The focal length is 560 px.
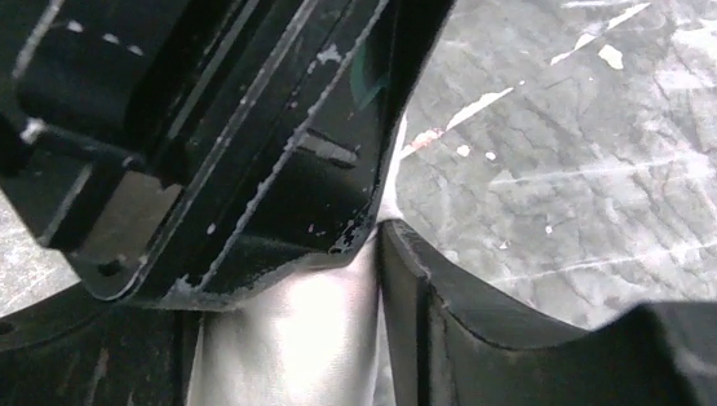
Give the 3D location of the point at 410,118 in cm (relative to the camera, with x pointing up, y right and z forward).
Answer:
(2.5, 1.5, 16.7)

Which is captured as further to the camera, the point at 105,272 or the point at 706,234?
the point at 706,234

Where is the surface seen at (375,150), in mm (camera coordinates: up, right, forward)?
(10, 3, 109)

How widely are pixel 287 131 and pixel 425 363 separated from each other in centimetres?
3.8

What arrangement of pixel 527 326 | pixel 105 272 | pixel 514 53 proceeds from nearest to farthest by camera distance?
pixel 105 272 < pixel 527 326 < pixel 514 53

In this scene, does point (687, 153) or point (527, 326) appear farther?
point (687, 153)

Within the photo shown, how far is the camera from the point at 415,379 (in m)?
0.086

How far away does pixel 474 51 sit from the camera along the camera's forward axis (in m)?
0.172

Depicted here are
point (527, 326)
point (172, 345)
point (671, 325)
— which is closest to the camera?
point (671, 325)

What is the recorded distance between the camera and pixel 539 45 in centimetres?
17.7

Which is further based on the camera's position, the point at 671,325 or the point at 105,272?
the point at 105,272

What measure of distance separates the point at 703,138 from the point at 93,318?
0.626ft

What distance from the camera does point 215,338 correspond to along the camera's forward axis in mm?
132

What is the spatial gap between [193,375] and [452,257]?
0.267ft

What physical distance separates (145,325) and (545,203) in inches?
5.06

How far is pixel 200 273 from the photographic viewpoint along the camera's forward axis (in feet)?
0.222

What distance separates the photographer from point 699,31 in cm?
19.1

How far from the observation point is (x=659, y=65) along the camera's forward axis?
0.187 m

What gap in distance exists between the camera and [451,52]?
170mm

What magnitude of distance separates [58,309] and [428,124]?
11.3 cm

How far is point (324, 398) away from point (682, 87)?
15.2 cm

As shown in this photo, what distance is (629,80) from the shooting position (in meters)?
0.184

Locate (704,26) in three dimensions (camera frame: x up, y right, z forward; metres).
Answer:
(0.059, 0.116, 0.191)
